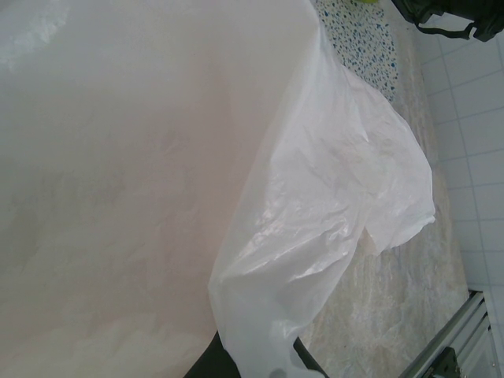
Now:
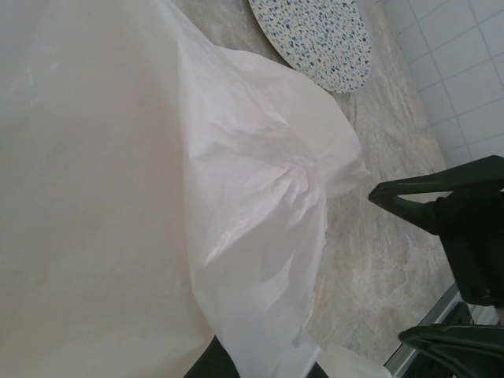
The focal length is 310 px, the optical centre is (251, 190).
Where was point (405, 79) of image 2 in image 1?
[424, 112]
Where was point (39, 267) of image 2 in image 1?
[20, 270]
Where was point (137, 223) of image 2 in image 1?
[140, 230]
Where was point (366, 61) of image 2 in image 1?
[392, 87]
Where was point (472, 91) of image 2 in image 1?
[486, 134]
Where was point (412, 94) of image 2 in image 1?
[428, 127]
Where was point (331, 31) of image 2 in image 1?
[362, 50]
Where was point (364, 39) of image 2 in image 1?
[392, 65]
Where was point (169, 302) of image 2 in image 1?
[163, 324]
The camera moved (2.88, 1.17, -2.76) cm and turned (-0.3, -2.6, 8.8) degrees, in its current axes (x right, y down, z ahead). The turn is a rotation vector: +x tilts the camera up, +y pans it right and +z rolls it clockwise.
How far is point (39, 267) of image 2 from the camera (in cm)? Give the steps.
Same point in image 1: (20, 270)
Lens distortion: small
Corrected for the turn = (20, 270) rotated by (0.3, 2.6, -8.8) degrees = (56, 298)
Disparity in y = 298 − 267 = 31 px
Pixels from centre = 298 − 190 = 108 px
Depth = (focal length × move down − pixels from centre × move ahead) ÷ disparity = (310 × 1.17 − 108 × (-2.76)) ÷ 31 = (362.7 − (-298.08)) ÷ 31 = 660.78 ÷ 31 = 21.3 cm
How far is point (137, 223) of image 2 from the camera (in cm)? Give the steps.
Same point in image 1: (140, 230)
Lens distortion: small
Corrected for the turn = (140, 230) rotated by (0.3, 2.6, -8.8) degrees = (163, 243)
Disparity in x = 163 − 137 = 26 px
Pixels from centre = 163 − 251 = -88 px
Depth = (focal length × move right − pixels from centre × move ahead) ÷ disparity = (310 × 2.88 − (-88) × (-2.76)) ÷ 26 = (892.8 − 242.88) ÷ 26 = 649.92 ÷ 26 = 25.0 cm
